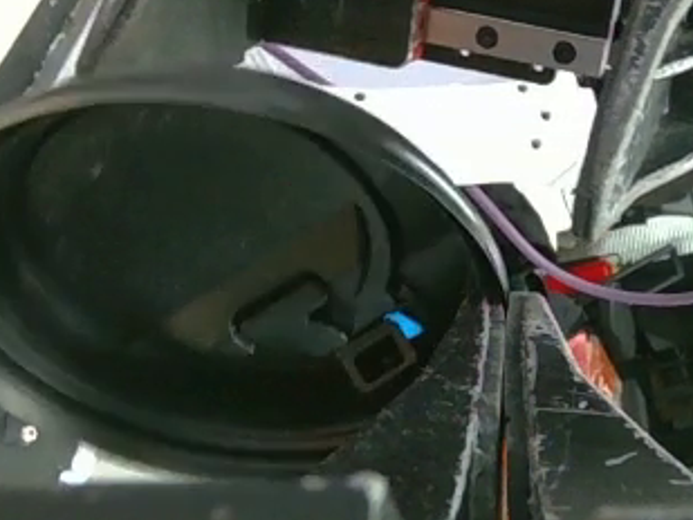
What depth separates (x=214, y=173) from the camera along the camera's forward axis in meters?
0.161

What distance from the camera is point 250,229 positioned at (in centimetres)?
16.4

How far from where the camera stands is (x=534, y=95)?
1.850 ft

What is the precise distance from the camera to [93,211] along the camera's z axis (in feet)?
0.540

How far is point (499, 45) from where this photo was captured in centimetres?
23.9

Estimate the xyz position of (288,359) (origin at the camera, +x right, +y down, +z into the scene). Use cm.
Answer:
(-0.9, 1.7, 17.1)

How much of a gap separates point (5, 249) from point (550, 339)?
3.58 inches

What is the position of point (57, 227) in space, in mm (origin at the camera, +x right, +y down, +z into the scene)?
(-46, -6, 165)

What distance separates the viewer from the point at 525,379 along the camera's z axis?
0.108m

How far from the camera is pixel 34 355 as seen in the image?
170mm

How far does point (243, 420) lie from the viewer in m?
0.174

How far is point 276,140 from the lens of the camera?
15.4 cm

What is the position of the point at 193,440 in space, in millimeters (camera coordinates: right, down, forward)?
(-25, 30, 172)

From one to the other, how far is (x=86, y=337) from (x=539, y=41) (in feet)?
0.424
